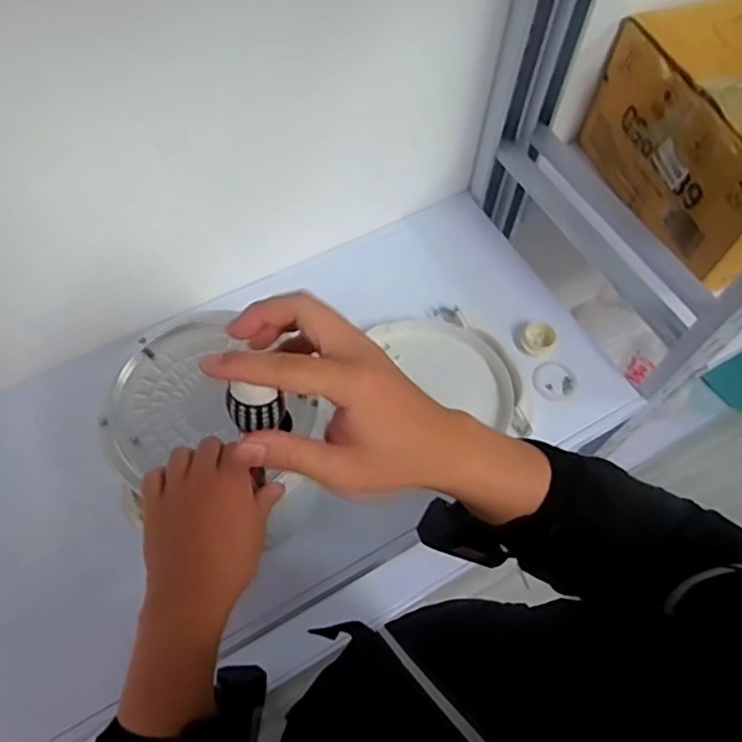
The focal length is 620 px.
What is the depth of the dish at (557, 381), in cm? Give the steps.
Endpoints: (532, 380), (576, 380)
Physical size ≈ 5.6 cm
Apparent size = 576 − 532 = 44 px
Distance = focal length × physical size / apparent size = 620 × 5.6 / 44 = 78.9 cm
